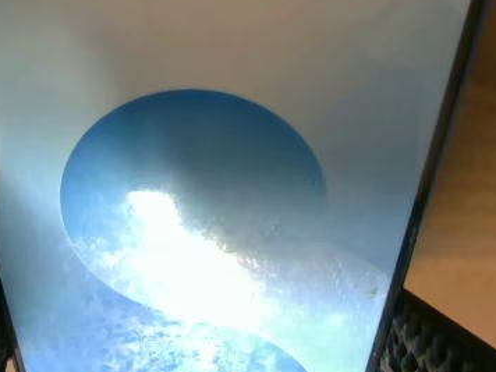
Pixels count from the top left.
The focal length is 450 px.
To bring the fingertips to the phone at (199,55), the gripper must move 0.2 cm to the right, 5.7 cm up and 0.8 cm back.
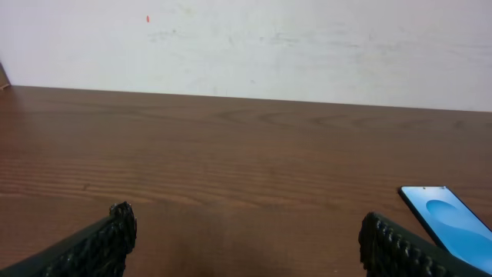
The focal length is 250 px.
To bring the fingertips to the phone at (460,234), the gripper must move 25.2 cm to the right, 15.8 cm down and 14.3 cm forward.
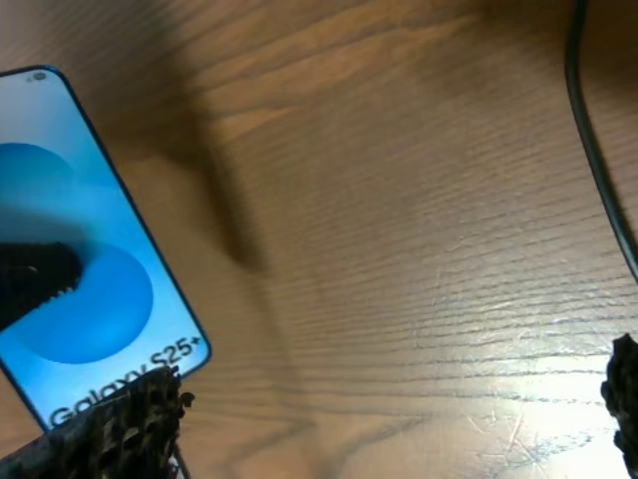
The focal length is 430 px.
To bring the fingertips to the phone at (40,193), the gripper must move 14.1 cm to the left, 1.3 cm up and 9.8 cm forward.
